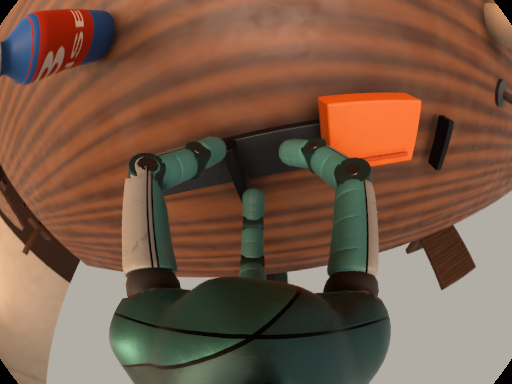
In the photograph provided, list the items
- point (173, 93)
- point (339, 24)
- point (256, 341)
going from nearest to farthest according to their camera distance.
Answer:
1. point (256, 341)
2. point (339, 24)
3. point (173, 93)

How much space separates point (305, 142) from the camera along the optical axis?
0.111m

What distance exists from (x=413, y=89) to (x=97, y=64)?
34.8 centimetres

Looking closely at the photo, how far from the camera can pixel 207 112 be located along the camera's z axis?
0.163 metres

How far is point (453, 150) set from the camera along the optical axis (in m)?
0.166

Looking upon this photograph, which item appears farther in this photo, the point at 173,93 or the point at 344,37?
the point at 173,93

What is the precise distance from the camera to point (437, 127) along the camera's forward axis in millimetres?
138

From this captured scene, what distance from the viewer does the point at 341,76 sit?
0.135 meters

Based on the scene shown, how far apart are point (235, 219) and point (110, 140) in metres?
0.207

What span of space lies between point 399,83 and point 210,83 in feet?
0.634

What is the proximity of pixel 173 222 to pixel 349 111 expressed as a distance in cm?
27.9

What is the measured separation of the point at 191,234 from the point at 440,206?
0.505 m

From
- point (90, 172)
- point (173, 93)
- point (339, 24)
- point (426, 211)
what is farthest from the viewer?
point (426, 211)

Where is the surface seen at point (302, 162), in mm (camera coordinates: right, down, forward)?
(29, -19, 113)

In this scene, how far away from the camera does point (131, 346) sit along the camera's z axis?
0.085ft

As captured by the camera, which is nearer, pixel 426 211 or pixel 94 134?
pixel 94 134

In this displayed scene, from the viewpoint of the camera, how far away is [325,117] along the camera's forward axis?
4.71 inches

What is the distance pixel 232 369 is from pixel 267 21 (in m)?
0.189

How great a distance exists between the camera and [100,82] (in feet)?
0.414

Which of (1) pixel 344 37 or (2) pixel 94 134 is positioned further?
(2) pixel 94 134

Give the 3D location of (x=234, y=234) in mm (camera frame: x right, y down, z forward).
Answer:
(-35, 68, 289)

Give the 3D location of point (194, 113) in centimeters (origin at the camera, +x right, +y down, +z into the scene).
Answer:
(-6.0, -7.7, 16.3)

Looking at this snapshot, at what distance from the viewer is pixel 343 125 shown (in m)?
0.116
